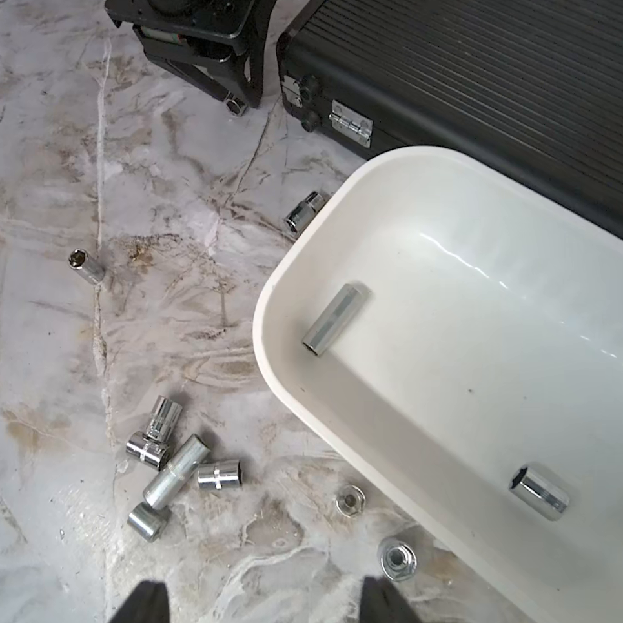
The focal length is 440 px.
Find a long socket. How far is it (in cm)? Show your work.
Pixel: (334, 320)
Opposite edges: (310, 349), (361, 285)
Apparent span = √((361 − 310)² + (349 − 285)²) = 82 px
Actual span ≈ 5.4 cm
Depth = focal length × actual span / apparent span = 440 × 5.4 / 82 = 29.0 cm
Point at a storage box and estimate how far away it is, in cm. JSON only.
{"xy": [526, 372], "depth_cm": 26.6}
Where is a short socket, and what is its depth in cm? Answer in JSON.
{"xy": [540, 492], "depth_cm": 23.6}
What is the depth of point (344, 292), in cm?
29.5
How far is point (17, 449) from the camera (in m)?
0.31
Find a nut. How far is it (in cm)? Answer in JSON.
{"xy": [396, 558], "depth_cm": 24.5}
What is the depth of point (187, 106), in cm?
36.4
